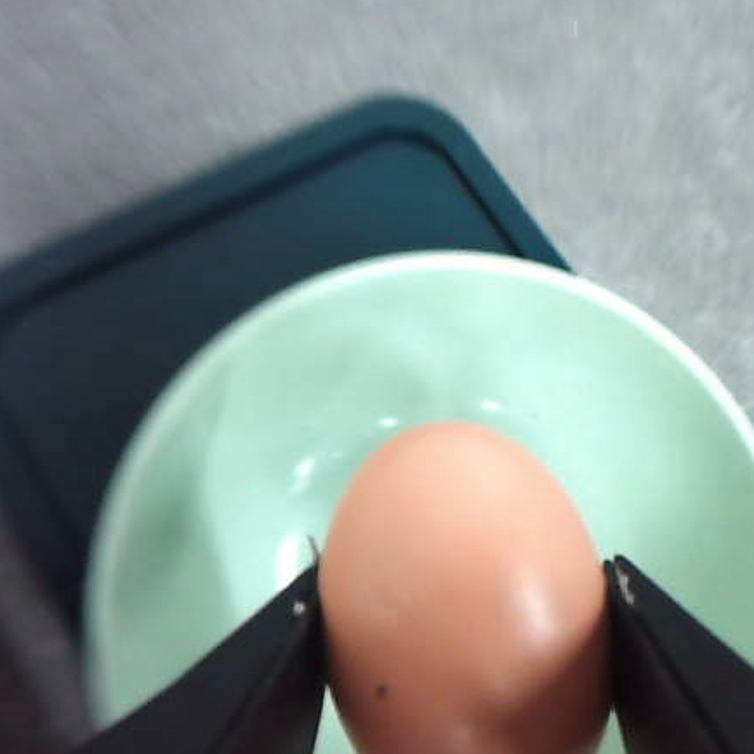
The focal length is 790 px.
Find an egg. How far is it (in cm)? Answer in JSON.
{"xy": [462, 595], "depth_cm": 9.5}
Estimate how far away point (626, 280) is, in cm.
25.0
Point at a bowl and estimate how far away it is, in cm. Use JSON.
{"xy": [238, 464], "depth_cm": 17.6}
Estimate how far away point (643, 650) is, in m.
0.098
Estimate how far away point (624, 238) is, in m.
0.255
